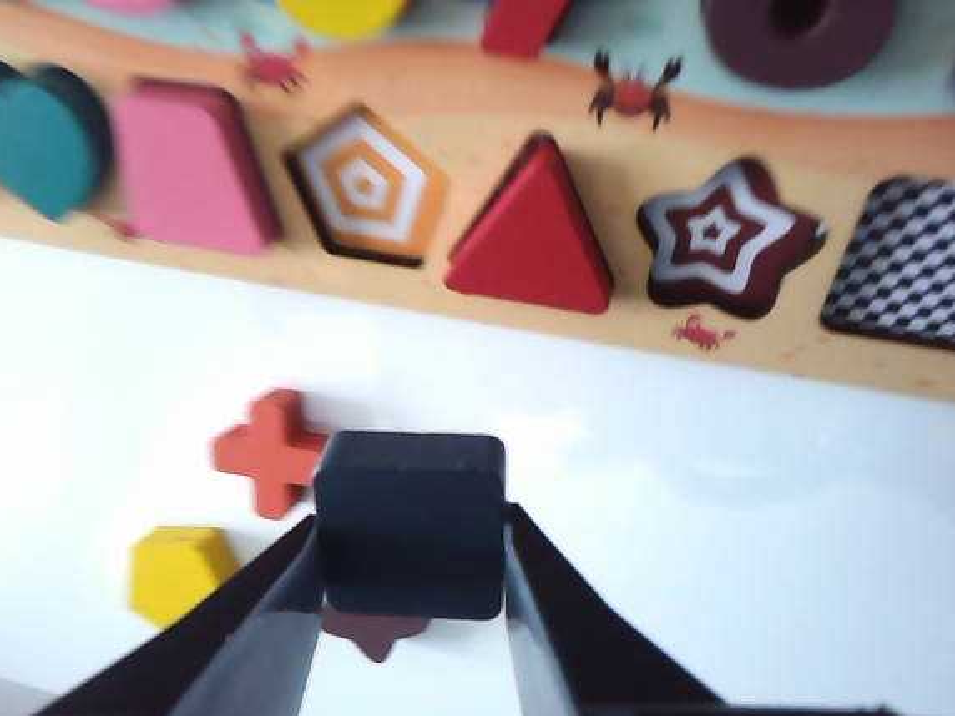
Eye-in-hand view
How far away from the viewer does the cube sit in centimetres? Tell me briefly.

The depth is 11.9 cm.

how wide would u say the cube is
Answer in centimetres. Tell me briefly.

It measures about 3.0 cm.

